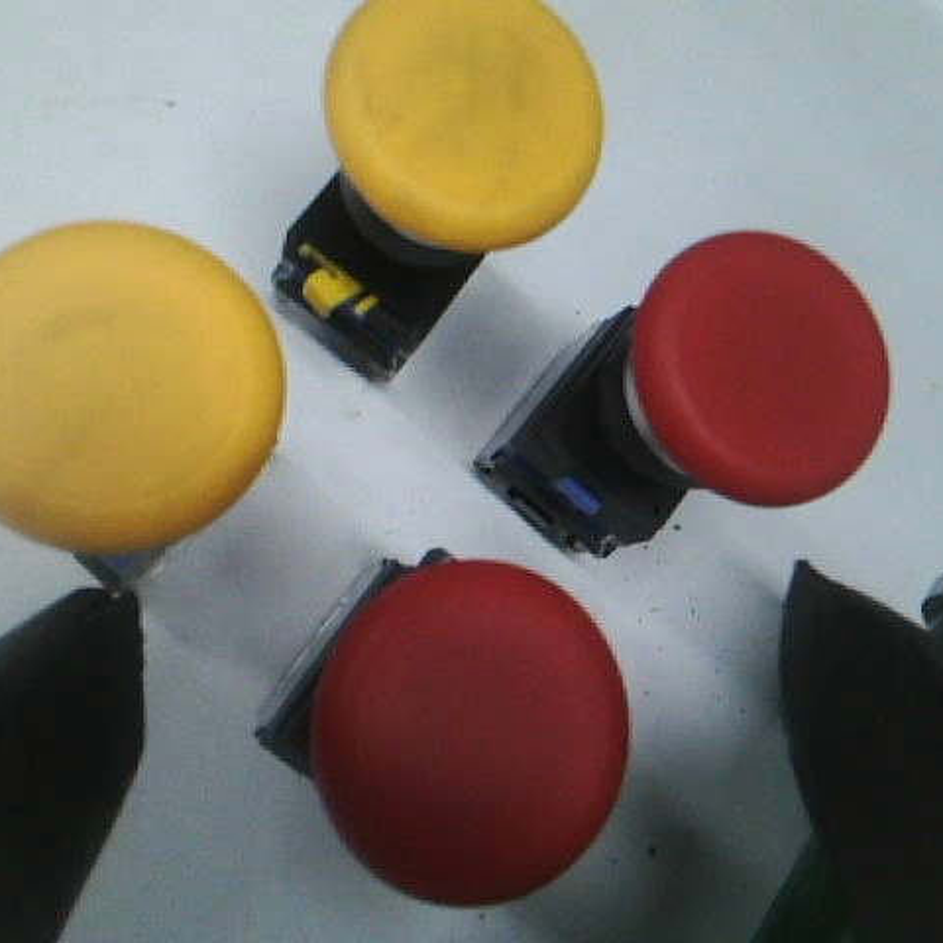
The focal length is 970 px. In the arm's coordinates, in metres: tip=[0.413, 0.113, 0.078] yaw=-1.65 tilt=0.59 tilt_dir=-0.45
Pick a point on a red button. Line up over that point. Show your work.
Red button: at (470, 735)
Where the gripper would land: (461, 707)
Error right in the image ≈ -0.001 m
Error up in the image ≈ -0.003 m
Image right, in the arm's axes = (cos(yaw), sin(yaw)) = (cos(-1.65), sin(-1.65)) = (-0.079, -0.997)
Image up, in the arm's axes = (-sin(yaw), cos(yaw)) = (0.997, -0.079)
Move = error right × image right + error up × image up = -0.001 × (-0.079, -0.997) + (-0.003) × (0.997, -0.079) = (-0.003, 0.001) m
Target = tip + move = (0.413, 0.113) + (-0.003, 0.001) = (0.410, 0.114) m
Distance to move = √((-0.003)² + 0.001²) = 0.003 m
Lined up to begin with (within 0.02 m)? 0.003 < 0.02, so yes
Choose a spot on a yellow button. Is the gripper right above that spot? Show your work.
Yellow button: at (107, 364)
Where the gripper would land: (461, 707)
Error right in the image ≈ -0.044 m
Error up in the image ≈ 0.038 m
Image right, in the arm's axes = (cos(yaw), sin(yaw)) = (cos(-1.65), sin(-1.65)) = (-0.079, -0.997)
Image up, in the arm's axes = (-sin(yaw), cos(yaw)) = (0.997, -0.079)
Move = error right × image right + error up × image up = -0.044 × (-0.079, -0.997) + 0.038 × (0.997, -0.079) = (0.041, 0.041) m
Target = tip + move = (0.413, 0.113) + (0.041, 0.041) = (0.454, 0.154) m
Distance to move = √(0.041² + 0.041²) = 0.058 m
Lined up (within 0.02 m)? 0.058 ≥ 0.02, so no
